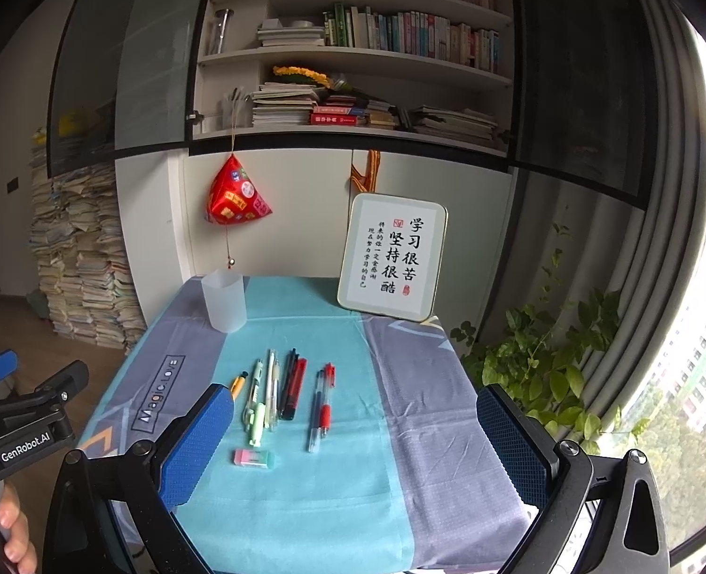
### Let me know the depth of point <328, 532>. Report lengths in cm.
21.1 centimetres

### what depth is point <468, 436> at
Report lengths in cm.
32.3 centimetres

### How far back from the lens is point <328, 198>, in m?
0.821 metres

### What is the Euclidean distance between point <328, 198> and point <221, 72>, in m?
0.580 metres

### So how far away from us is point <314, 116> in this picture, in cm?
72.2 centimetres

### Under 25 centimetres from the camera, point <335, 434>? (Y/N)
N

